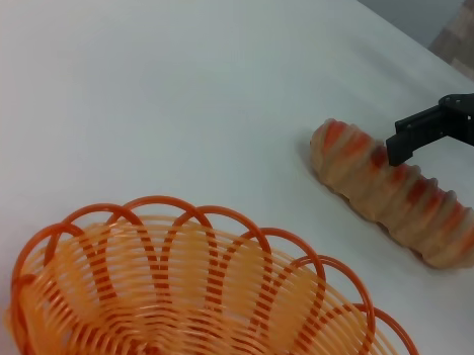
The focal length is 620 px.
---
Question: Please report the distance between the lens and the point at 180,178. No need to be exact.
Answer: around 366 millimeters

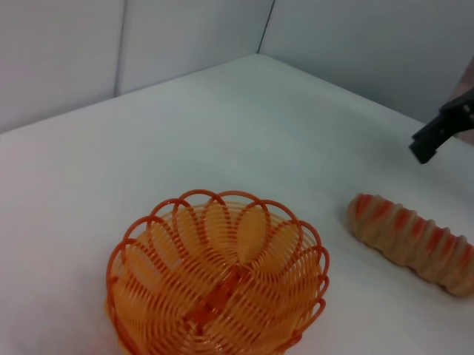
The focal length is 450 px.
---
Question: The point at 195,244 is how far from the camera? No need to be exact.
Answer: around 352 millimeters

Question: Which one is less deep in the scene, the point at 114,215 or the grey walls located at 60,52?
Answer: the point at 114,215

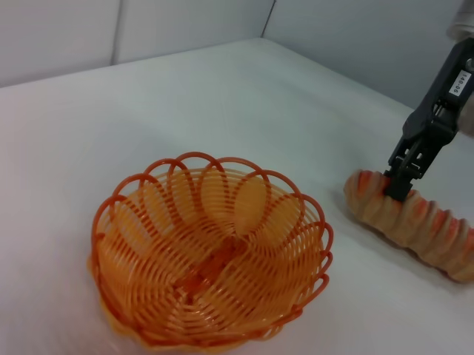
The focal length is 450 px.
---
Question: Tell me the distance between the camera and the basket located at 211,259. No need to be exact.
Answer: around 306 millimeters

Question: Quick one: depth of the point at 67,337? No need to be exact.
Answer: around 236 millimeters

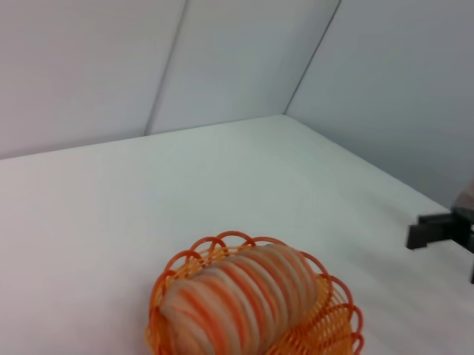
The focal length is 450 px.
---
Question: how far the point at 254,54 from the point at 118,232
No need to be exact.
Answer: around 368 millimeters

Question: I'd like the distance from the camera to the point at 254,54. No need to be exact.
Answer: around 636 millimeters

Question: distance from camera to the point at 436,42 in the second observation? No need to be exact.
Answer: around 745 millimeters

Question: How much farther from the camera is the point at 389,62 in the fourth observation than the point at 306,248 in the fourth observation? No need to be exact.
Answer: around 320 millimeters

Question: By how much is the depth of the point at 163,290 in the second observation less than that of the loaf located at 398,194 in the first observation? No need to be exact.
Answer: 82 millimeters

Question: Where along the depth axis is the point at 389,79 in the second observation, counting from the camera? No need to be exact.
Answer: around 800 millimeters

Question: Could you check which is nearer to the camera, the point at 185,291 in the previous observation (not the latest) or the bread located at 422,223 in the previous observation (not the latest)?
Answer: the point at 185,291 in the previous observation (not the latest)

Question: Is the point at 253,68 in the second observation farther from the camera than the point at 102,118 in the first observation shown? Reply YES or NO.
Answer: YES

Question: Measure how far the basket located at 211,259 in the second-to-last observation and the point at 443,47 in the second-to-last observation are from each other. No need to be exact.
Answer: around 616 millimeters

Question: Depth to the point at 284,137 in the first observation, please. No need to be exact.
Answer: around 453 millimeters

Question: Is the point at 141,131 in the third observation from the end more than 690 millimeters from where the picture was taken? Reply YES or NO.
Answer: NO

